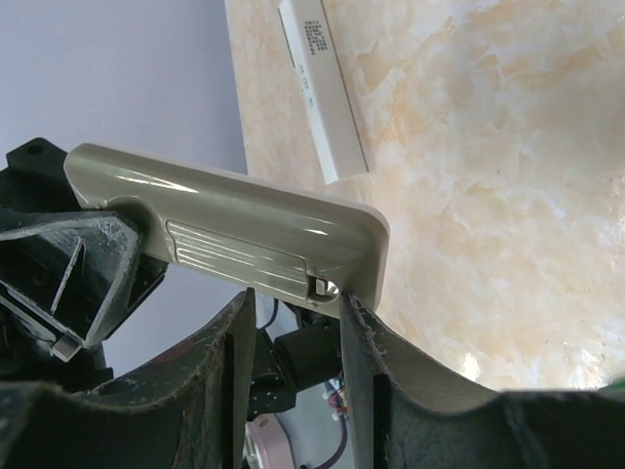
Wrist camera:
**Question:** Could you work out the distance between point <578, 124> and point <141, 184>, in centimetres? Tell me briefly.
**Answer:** Roughly 18.5 cm in a straight line.

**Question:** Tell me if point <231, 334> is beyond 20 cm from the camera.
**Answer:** No.

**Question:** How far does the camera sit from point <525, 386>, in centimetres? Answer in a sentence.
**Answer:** It's roughly 26.3 cm from the lens.

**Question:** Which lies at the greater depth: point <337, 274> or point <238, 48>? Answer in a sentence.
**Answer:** Point <238, 48> lies farther out.

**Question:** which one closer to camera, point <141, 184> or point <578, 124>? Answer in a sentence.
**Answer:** Point <141, 184> is in front.

